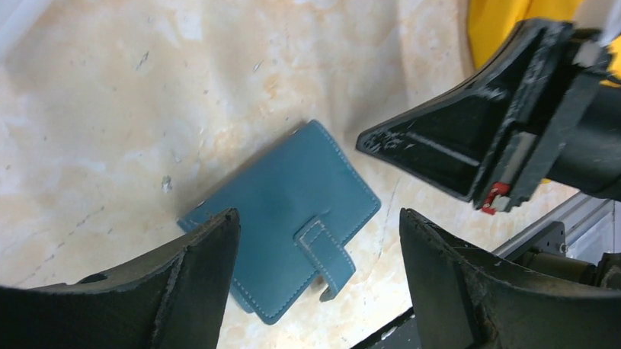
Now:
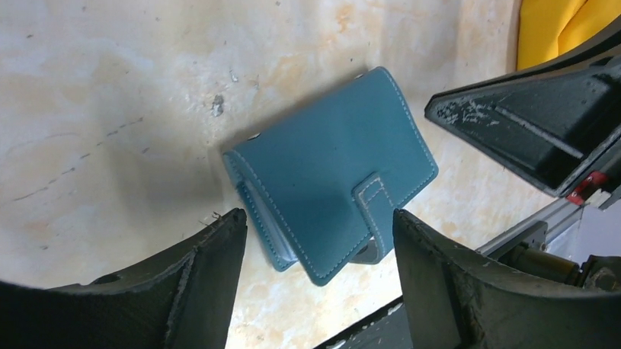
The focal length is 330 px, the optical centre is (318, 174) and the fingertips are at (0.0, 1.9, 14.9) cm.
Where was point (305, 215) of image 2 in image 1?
[250, 264]
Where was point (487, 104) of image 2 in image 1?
[400, 131]
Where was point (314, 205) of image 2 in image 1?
[257, 254]
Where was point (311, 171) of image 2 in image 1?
[251, 225]
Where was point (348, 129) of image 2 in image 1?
[284, 182]
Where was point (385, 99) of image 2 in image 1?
[319, 148]
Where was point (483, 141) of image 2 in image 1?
[405, 162]
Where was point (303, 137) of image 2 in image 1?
[241, 198]
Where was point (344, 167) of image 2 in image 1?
[284, 216]
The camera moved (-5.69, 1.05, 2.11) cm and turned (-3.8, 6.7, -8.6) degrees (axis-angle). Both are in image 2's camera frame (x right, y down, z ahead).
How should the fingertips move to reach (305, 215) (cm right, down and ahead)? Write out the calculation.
Match in image 1: (250, 264)
Lens distortion: small
Without the rotation = (250, 264) rotated by (3.8, -6.7, 8.6) degrees = (199, 229)
Disparity in x = 199 - 305 = -106 px
Pixels from centre = 199 - 318 = -119 px
Depth = (focal length × move right - pixels from centre × move ahead) / disparity = (330 × (-5.69) - (-119) × 2.11) / (-106) = (-1877.7 - (-251.09)) / (-106) = -1626.61 / (-106) = 15.3 cm
Right of the camera = (x - centre x) × depth / focal length = (305 - 318) × 15.3 / 330 = -0.6 cm
Down from the camera = (y - centre y) × depth / focal length = (215 - 174) × 15.3 / 330 = 1.9 cm
From the fingertips = (right, down, depth) - fingertips = (-0.6, 1.9, 15.3) - (0.0, 1.9, 14.9) = (-0.6, 0.0, 0.4) cm
Between the fingers? yes
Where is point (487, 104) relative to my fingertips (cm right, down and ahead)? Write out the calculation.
Match in image 1: (400, 131)
Lens distortion: small
Without the rotation = (400, 131) rotated by (3.8, -6.7, 8.6) degrees = (368, 120)
Disparity in x = 368 - 487 = -119 px
Pixels from centre = 368 - 318 = 50 px
Depth = (focal length × move right - pixels from centre × move ahead) / disparity = (330 × (-5.69) - 50 × 2.11) / (-119) = (-1877.7 - 105.5) / (-119) = -1983.2 / (-119) = 16.7 cm
Right of the camera = (x - centre x) × depth / focal length = (487 - 318) × 16.7 / 330 = 8.6 cm
Down from the camera = (y - centre y) × depth / focal length = (104 - 174) × 16.7 / 330 = -3.5 cm
From the fingertips = (right, down, depth) - fingertips = (8.6, -3.5, 16.7) - (0.0, 1.9, 14.9) = (8.6, -5.4, 1.8) cm
Between the fingers? no
